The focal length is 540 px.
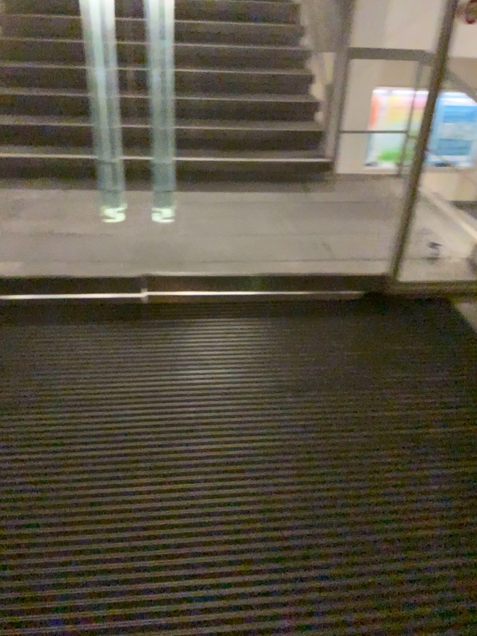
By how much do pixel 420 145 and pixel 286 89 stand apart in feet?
8.36

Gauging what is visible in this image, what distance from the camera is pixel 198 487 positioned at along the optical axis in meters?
1.70

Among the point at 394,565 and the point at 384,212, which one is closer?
the point at 394,565

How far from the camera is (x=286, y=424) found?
196 centimetres

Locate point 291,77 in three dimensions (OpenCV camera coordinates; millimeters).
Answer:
(463, -2109, 4695)

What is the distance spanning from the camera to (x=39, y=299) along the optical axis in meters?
2.53

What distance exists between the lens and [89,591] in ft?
4.61

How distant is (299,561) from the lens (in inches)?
59.4

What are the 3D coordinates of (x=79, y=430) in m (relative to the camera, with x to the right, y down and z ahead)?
(-0.55, 0.39, 1.89)

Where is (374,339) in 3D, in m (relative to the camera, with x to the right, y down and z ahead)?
(0.62, 0.10, 2.45)

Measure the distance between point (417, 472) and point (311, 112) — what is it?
365 cm

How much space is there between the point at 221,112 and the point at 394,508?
3.68 m

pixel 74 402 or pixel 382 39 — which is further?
pixel 382 39

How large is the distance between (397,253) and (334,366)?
783 millimetres

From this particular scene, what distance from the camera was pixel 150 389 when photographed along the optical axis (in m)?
2.09

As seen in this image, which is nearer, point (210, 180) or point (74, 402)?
point (74, 402)

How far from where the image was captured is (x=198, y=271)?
2.87m

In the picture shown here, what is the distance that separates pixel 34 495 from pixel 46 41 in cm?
406

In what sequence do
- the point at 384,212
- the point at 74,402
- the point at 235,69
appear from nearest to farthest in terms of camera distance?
the point at 74,402 → the point at 384,212 → the point at 235,69

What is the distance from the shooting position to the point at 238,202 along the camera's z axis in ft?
12.6

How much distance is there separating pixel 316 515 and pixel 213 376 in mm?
726

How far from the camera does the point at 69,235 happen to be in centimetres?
323

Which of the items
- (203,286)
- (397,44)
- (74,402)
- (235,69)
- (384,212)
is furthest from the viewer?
(235,69)
